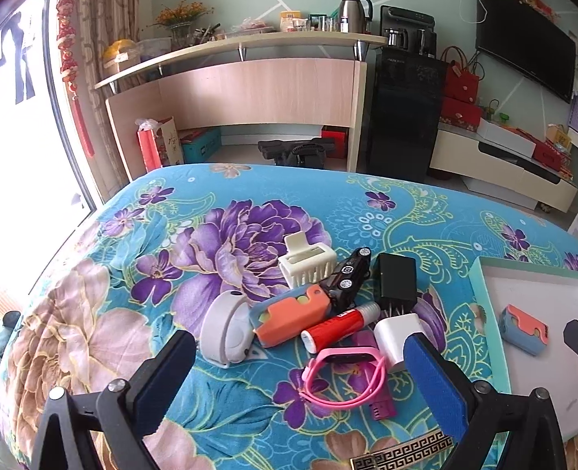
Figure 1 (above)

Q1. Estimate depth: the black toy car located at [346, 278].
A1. about 21.3 cm

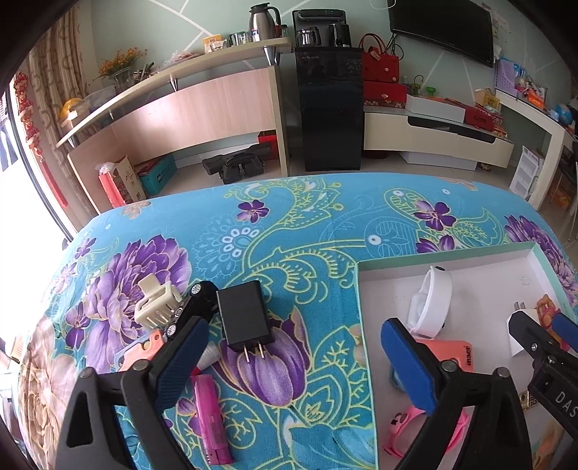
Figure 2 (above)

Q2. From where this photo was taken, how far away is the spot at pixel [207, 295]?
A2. about 18.7 cm

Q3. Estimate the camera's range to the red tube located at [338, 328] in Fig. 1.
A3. about 18.7 cm

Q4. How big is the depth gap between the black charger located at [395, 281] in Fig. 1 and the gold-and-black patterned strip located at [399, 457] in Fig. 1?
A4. about 10.8 cm

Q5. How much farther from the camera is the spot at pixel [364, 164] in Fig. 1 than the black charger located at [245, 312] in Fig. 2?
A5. 114.4 cm

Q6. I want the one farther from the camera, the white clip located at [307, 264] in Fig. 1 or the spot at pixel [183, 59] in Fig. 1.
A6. the spot at pixel [183, 59] in Fig. 1

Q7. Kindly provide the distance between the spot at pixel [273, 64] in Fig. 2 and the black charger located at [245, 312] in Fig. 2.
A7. about 87.9 cm

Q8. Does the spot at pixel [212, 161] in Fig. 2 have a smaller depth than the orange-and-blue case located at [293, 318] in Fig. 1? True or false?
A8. false

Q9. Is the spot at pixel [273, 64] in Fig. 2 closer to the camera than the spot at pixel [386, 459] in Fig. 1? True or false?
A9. false

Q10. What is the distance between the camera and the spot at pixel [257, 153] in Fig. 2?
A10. about 111.2 cm

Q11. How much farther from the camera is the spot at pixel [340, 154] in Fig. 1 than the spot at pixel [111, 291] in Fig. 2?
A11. 113.1 cm

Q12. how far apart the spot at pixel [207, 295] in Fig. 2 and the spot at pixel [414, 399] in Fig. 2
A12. about 17.7 cm

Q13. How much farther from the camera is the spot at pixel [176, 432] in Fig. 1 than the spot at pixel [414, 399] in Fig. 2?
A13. 6.8 cm

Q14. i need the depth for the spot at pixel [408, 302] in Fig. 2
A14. about 18.3 cm

